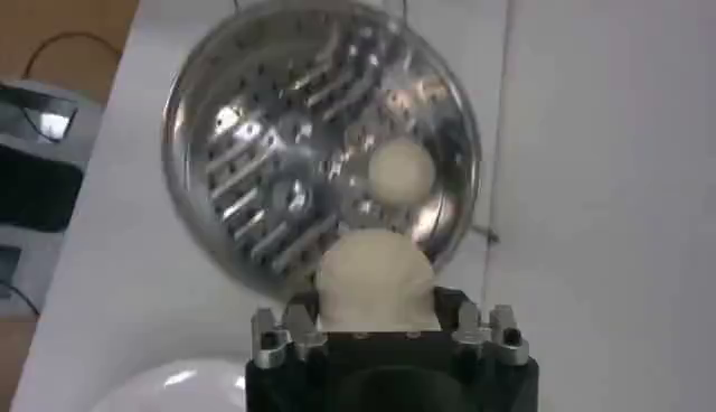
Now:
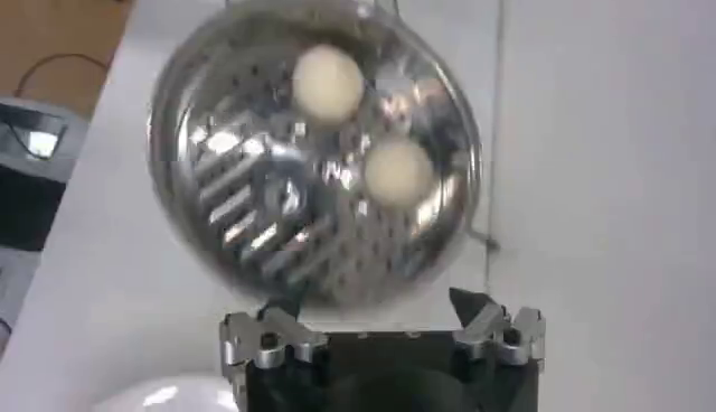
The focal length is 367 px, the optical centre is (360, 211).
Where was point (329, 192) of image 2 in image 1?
[334, 192]
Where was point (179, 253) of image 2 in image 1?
[190, 244]
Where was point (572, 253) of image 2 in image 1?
[570, 247]
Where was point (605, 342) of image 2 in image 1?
[598, 332]
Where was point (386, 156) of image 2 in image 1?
[390, 155]
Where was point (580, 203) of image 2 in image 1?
[581, 197]
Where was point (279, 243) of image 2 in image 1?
[286, 241]
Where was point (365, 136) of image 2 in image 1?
[369, 136]
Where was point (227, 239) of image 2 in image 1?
[236, 237]
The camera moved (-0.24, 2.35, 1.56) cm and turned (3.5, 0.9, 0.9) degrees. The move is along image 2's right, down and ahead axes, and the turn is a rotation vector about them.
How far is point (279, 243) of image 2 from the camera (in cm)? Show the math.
In image 1: (286, 241)
Lens distortion: small
Corrected for the turn = (286, 241) rotated by (-3.5, -0.9, -0.9) degrees = (280, 265)
Parallax in y = 265 - 243 = 22 px
Pixels from centre = 265 - 211 = 54 px
Depth = (focal length · move down - pixels from centre · move ahead) / parallax = (367 · 2.35 - 54 · 1.56) / 22 = (862.45 - 84.24) / 22 = 778.21 / 22 = 35.4 cm
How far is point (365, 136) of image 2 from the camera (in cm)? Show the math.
In image 1: (369, 136)
Lens distortion: small
Corrected for the turn = (369, 136) rotated by (-3.5, -0.9, -0.9) degrees = (362, 159)
Parallax in y = 159 - 136 = 23 px
Pixels from centre = 159 - 211 = -52 px
Depth = (focal length · move down - pixels from centre · move ahead) / parallax = (367 · 2.35 - (-52) · 1.56) / 23 = (862.45 - (-81.12)) / 23 = 943.57 / 23 = 41.0 cm
